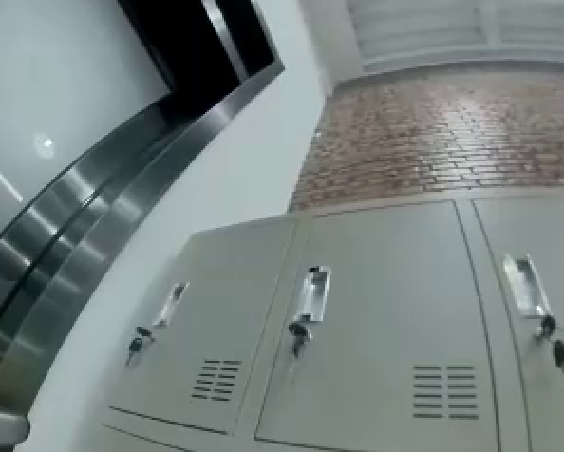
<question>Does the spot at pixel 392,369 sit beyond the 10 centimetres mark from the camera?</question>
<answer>yes</answer>
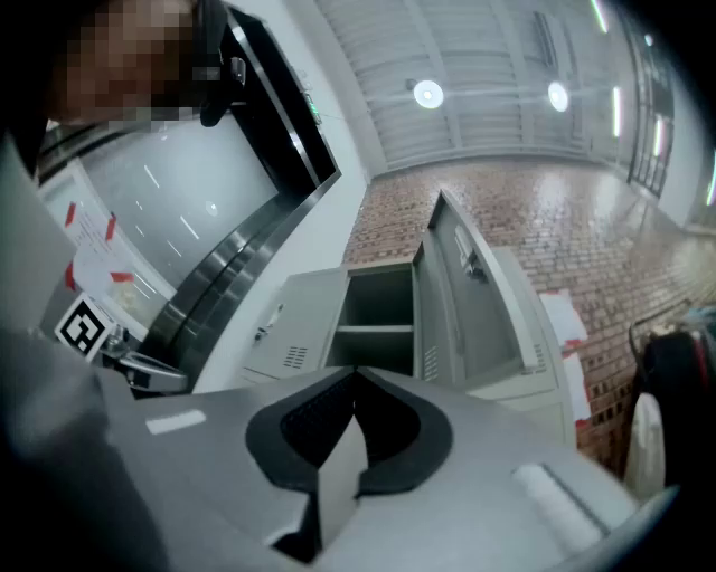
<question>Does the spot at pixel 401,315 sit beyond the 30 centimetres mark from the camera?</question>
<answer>yes</answer>
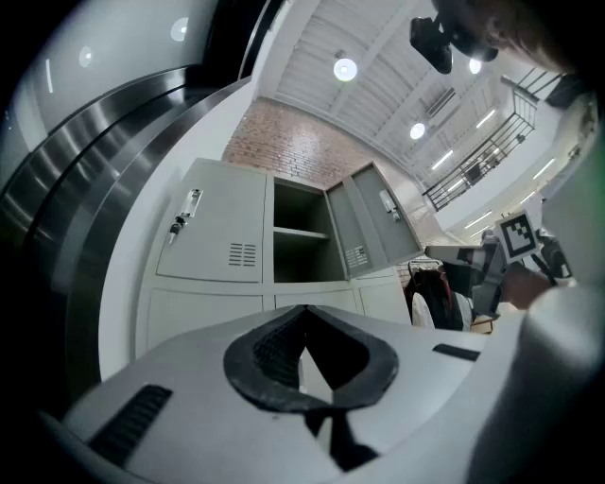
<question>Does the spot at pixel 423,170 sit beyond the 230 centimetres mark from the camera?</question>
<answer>yes</answer>
